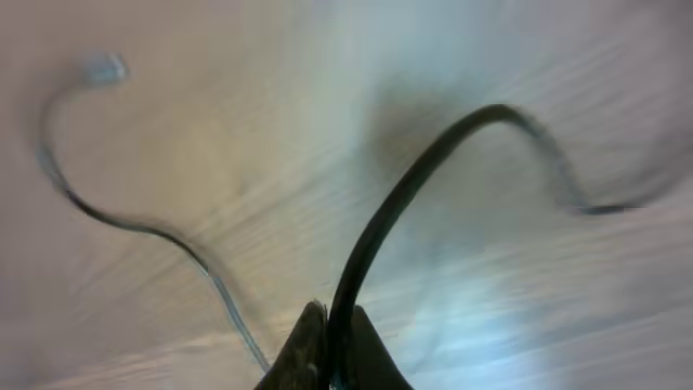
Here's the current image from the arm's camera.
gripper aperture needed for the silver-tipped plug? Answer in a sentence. The silver-tipped plug measures 1.0 inches across.
